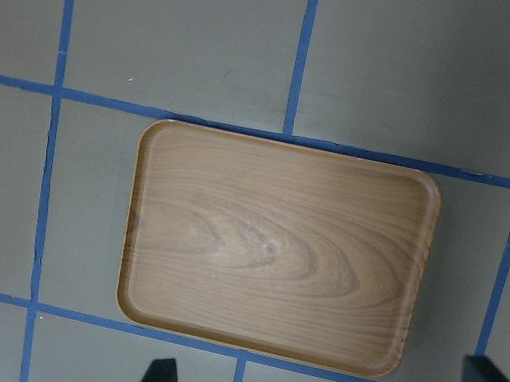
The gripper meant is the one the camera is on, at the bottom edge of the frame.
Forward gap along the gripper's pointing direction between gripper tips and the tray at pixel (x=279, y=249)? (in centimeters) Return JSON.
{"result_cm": 32.2}
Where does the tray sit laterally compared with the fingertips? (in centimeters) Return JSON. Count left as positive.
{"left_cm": 1.4}
